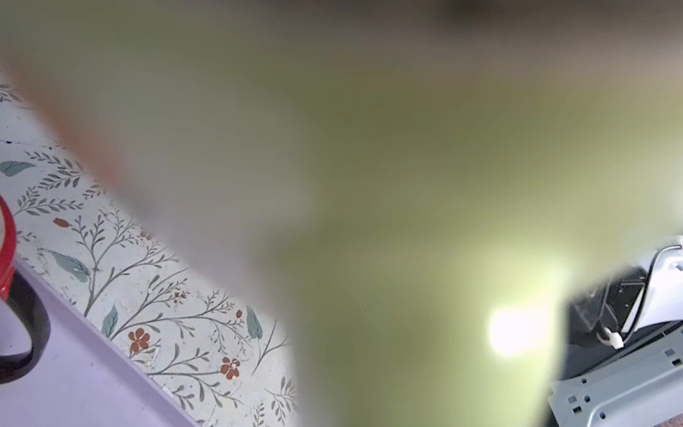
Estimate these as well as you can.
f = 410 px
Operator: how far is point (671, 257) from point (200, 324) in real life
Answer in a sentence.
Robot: A string stretched from point (200, 324) to point (671, 257) would measure 37.4 centimeters.
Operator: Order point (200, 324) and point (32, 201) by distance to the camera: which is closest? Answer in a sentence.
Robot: Of point (32, 201) and point (200, 324), the one nearer the lens is point (32, 201).
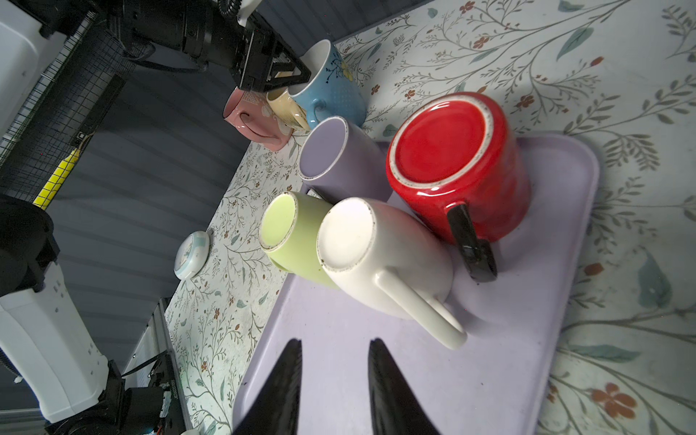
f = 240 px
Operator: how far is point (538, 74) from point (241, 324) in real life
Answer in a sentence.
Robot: A string stretched from point (241, 324) to point (538, 74) would measure 46.8 centimeters.
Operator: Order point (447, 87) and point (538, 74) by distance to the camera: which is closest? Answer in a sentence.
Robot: Of point (538, 74) and point (447, 87), the one nearer the lens is point (538, 74).
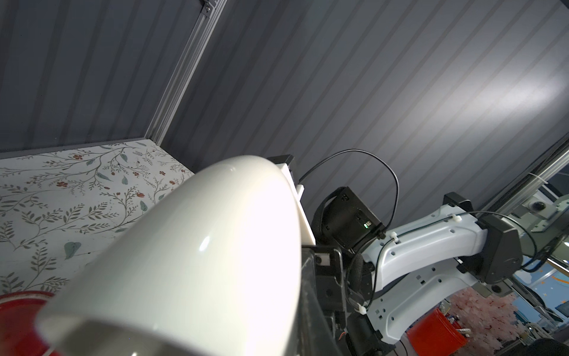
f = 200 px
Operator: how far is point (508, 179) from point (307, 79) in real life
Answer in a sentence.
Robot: A string stretched from point (307, 79) to point (508, 179) would measure 65.7 centimeters.
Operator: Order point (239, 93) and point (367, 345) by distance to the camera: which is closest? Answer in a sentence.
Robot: Of point (367, 345) and point (239, 93), the one nearer the lens is point (367, 345).
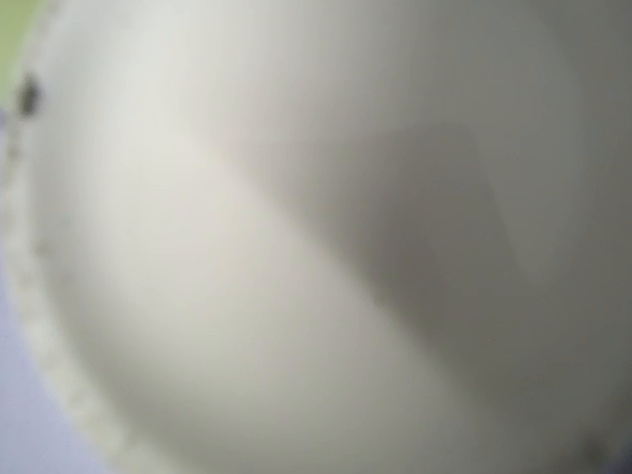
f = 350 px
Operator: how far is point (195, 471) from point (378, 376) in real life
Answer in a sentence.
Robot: A string stretched from point (378, 376) to point (195, 471) would measure 1.6 centimeters.
